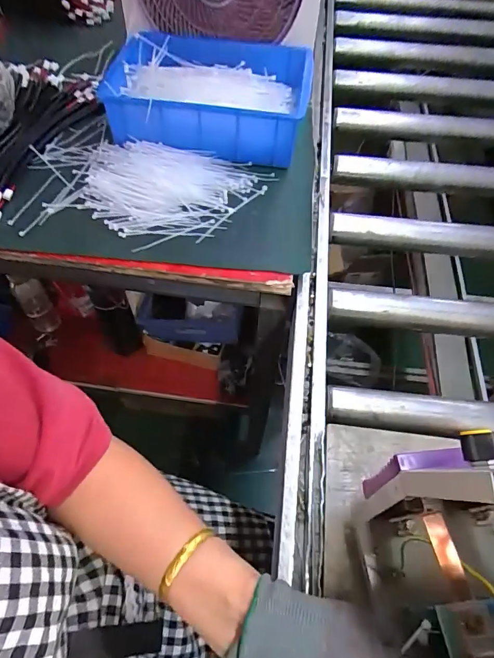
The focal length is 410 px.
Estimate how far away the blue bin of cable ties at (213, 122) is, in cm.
65.0
